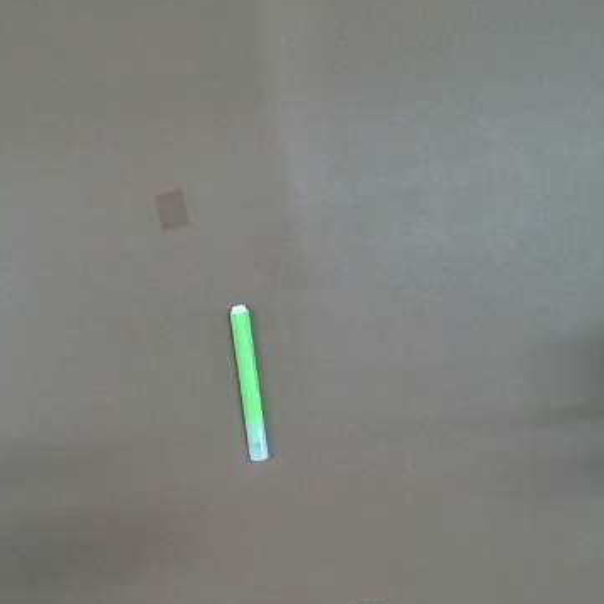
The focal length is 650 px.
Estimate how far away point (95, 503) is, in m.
0.574
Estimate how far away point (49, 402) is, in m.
0.568
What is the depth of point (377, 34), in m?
0.527
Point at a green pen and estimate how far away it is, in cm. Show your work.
Location: (246, 384)
Edges: (238, 304), (260, 461)
Apparent size = √((260 - 238)² + (461 - 304)²) = 159 px
Real size ≈ 13.5 cm
Depth = focal length · real size / apparent size = 650 · 13.5 / 159 = 55.2 cm
